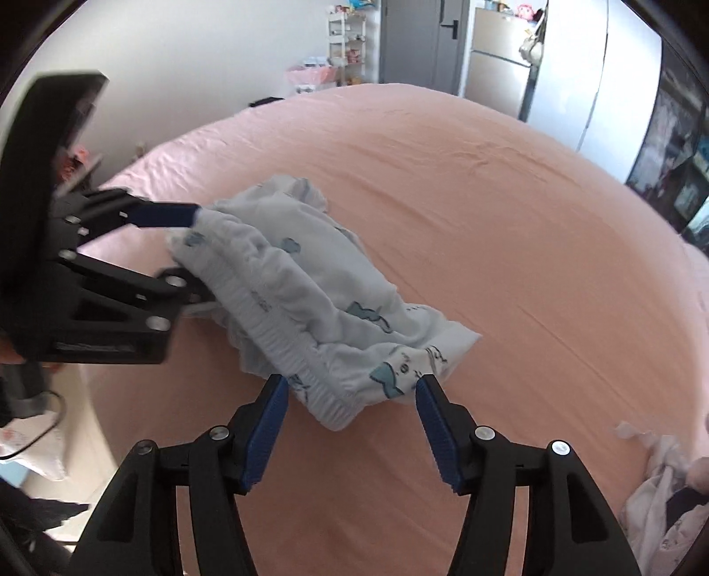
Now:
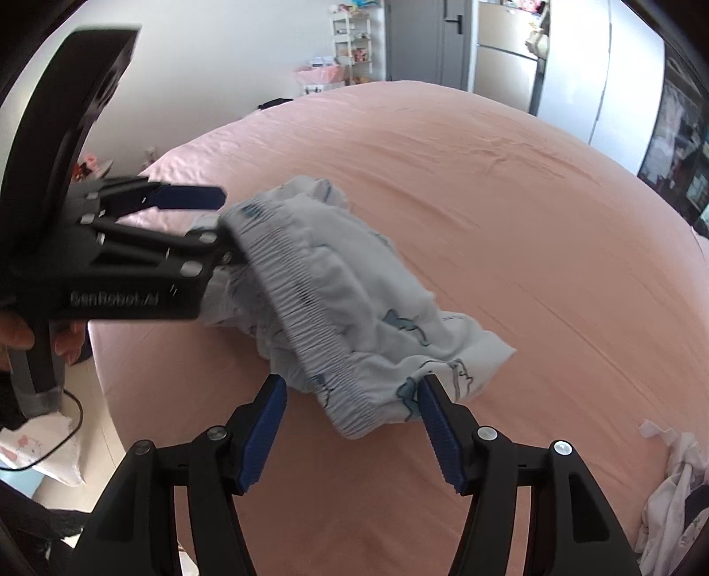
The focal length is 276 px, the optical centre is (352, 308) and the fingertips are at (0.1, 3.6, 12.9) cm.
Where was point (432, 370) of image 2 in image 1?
[407, 355]
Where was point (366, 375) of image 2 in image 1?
[338, 365]
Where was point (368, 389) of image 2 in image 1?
[343, 378]
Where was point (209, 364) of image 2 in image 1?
[185, 353]
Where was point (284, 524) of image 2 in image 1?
[256, 508]
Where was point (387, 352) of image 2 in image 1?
[353, 340]
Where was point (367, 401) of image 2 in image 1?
[345, 390]
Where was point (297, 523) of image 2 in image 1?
[268, 508]
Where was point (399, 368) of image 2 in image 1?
[367, 354]
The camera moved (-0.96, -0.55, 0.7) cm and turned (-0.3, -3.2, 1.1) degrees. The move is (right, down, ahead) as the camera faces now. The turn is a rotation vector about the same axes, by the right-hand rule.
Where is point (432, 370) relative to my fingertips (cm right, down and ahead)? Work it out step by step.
Same point in image 1: (407, 355)
Lens distortion: too large to triangulate
Estimated depth ≈ 12.9 cm
Right of the camera ≈ 3.9 cm
Down from the camera ≈ 3.1 cm
Offset = (right, down, depth) - fingertips = (3.9, 3.1, 12.9) - (0.1, 3.6, 12.9) = (3.8, -0.5, 0.0) cm
Between the fingers? maybe
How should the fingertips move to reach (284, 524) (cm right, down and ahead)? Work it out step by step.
Same point in image 1: (256, 508)
Lens distortion: too large to triangulate
Estimated depth ≈ 12.8 cm
Right of the camera ≈ -4.2 cm
Down from the camera ≈ 13.4 cm
Offset = (right, down, depth) - fingertips = (-4.2, 13.4, 12.8) - (0.1, 3.6, 12.9) = (-4.3, 9.8, -0.1) cm
Between the fingers? no
